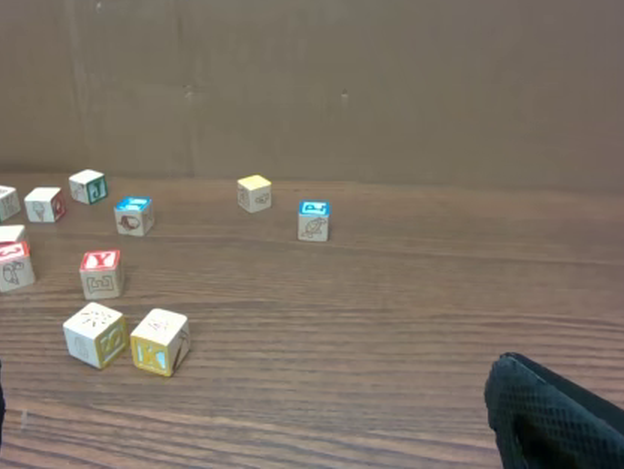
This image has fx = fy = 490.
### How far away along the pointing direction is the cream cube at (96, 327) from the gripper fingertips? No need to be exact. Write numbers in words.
Twenty centimetres.

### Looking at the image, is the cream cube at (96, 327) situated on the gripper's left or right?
Left.

